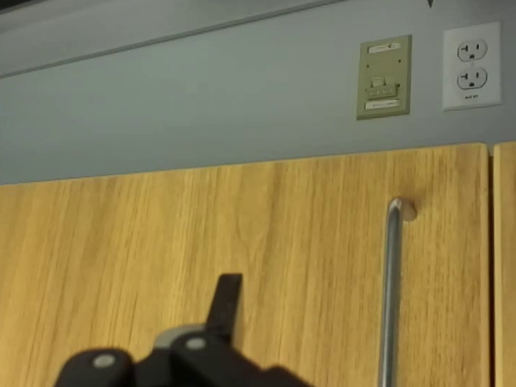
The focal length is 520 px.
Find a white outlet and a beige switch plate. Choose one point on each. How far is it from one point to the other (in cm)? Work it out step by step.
White outlet: pixel (472, 77), depth ≈ 64.4 cm
Beige switch plate: pixel (383, 54), depth ≈ 70.6 cm
Gap across the image ≈ 10.9 cm
Depth gap = 70.6 − 64.4 = 6.2 cm
Straight-line distance = √(gap across the image² + depth gap²) = √(10.9² + 6.2²) = 12.5 cm
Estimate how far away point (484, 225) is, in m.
0.255
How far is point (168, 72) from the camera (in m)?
0.883
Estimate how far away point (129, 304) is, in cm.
34.2
